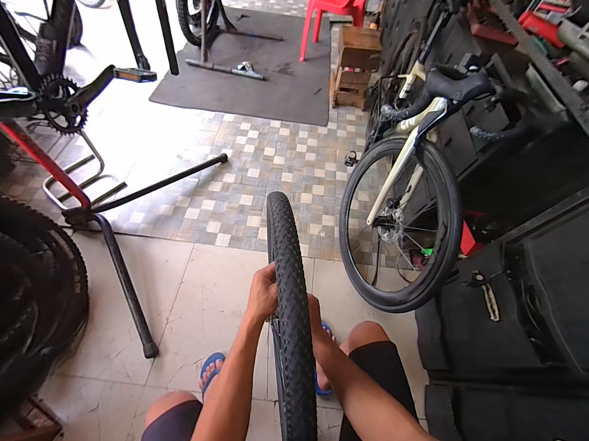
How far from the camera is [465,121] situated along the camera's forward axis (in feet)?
2.982

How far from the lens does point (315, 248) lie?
1.211m

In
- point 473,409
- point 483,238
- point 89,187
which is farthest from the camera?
point 89,187

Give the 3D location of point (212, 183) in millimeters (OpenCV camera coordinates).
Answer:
(-456, -204, 1379)

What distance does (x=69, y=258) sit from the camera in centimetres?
101.5

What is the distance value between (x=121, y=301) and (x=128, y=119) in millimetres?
1188

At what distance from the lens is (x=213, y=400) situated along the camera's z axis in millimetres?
397

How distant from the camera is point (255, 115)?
5.483 ft

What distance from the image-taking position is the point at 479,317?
672 millimetres

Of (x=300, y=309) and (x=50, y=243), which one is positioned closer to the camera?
(x=300, y=309)

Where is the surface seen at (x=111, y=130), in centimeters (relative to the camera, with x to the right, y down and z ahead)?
(-112.9, -55.8, 152.8)

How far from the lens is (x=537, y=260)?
596mm

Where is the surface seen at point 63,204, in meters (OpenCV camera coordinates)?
(-1.175, -0.083, 1.258)

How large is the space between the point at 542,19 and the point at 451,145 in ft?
1.318

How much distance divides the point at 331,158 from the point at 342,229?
1.705 feet

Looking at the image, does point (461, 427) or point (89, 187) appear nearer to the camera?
point (461, 427)

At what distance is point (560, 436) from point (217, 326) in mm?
1009

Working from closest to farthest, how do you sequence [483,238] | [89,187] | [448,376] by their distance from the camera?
[448,376], [483,238], [89,187]

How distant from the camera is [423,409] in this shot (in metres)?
0.900

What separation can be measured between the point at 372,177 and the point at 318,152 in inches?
14.42

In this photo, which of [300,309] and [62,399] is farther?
[62,399]

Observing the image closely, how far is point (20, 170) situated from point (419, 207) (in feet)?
6.806

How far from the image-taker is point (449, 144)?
0.997 m
